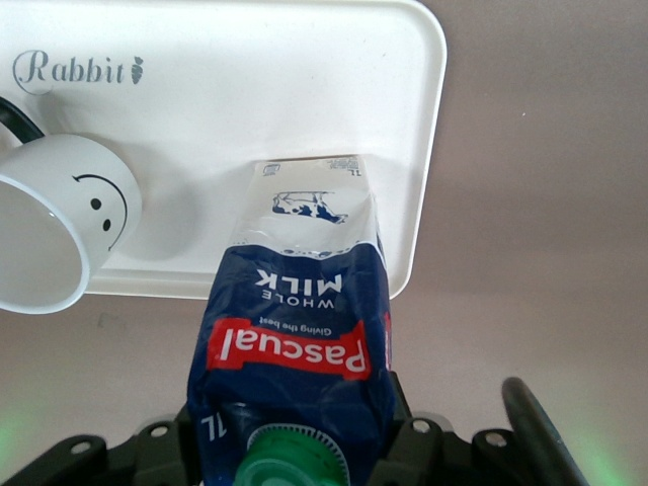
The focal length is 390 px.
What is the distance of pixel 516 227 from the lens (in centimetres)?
29.9

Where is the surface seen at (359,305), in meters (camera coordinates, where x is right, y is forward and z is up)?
(0.012, 0.144, -0.022)

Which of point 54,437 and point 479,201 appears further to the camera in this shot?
point 54,437

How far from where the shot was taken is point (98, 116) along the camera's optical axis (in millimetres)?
261

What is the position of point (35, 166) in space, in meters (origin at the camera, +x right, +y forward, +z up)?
(-0.158, 0.211, 0.043)

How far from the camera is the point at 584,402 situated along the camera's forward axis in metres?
0.397

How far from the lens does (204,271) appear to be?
325 millimetres

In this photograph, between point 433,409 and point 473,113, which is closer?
point 473,113

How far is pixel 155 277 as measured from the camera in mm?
328

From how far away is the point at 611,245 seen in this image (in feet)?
0.998

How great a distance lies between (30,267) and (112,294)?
3.46 inches

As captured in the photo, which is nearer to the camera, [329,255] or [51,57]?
[329,255]

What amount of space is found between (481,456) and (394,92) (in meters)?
0.213

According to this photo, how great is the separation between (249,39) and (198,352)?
19.3cm

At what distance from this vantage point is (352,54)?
0.782 ft

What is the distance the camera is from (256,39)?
0.775 feet

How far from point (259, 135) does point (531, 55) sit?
178 millimetres

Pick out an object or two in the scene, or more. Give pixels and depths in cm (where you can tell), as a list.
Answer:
- cup [61,224]
- milk [304,294]: 15.1 cm
- tray [254,81]: 24.8 cm
